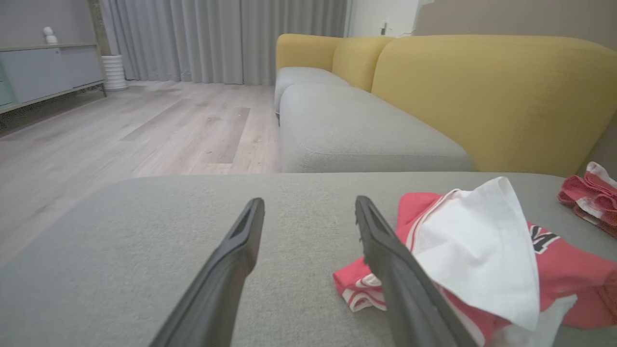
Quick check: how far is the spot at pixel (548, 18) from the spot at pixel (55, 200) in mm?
About 1991 mm.

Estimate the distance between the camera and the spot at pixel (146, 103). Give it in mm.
About 2178 mm.

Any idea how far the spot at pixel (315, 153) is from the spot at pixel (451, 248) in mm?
About 490 mm.

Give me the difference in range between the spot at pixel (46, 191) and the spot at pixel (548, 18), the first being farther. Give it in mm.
About 147 mm.

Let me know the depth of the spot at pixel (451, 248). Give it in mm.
About 184 mm.

